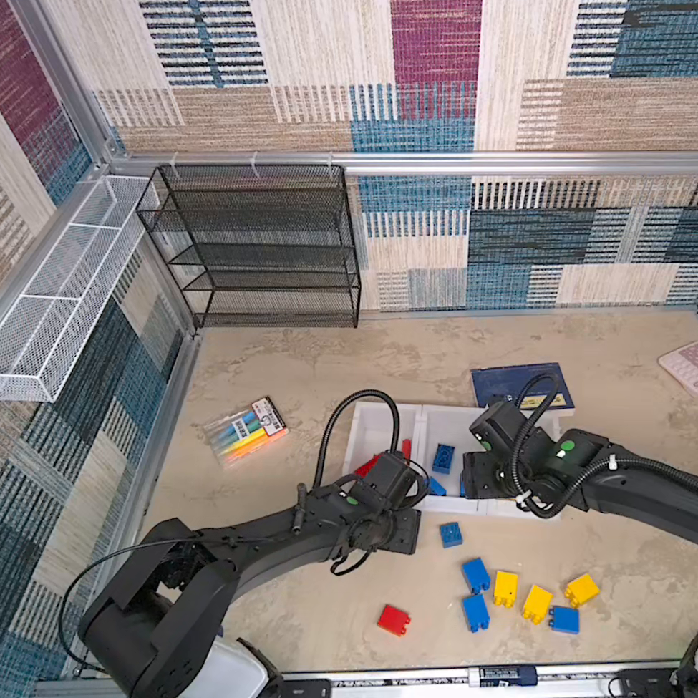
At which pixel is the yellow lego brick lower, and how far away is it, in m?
(537, 603), 0.816 m
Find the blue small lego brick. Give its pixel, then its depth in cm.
(451, 533), 89.0 cm
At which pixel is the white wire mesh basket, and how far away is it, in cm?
(28, 351), 71.8 cm
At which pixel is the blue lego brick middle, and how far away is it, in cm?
(474, 571), 84.4 cm
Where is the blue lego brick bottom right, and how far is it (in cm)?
(568, 620), 81.7 cm
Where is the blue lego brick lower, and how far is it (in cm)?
(477, 617), 80.7 cm
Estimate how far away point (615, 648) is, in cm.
80.1
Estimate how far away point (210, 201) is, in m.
1.032
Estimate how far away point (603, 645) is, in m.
0.804
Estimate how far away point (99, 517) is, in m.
0.930
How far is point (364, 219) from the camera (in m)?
1.083
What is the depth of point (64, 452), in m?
0.845
